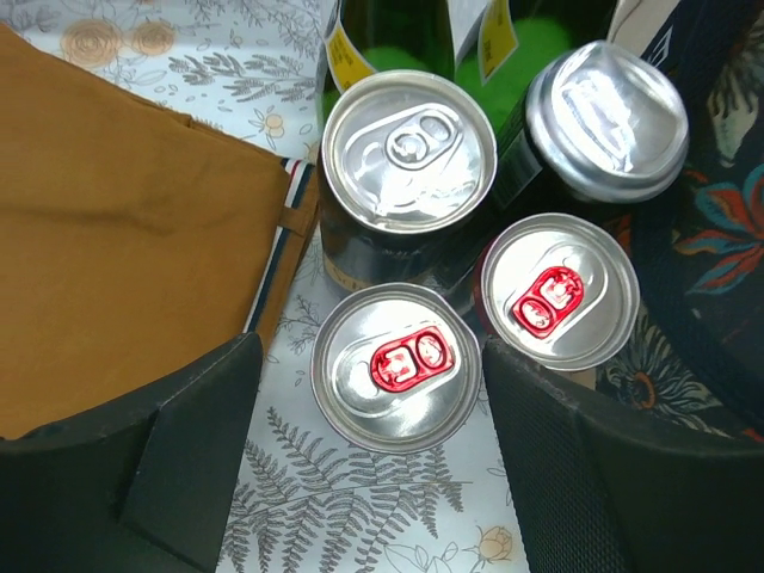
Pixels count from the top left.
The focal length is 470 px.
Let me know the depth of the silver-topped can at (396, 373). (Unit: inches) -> 5.3 inches from the camera.
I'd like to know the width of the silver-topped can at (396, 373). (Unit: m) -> About 0.048 metres.
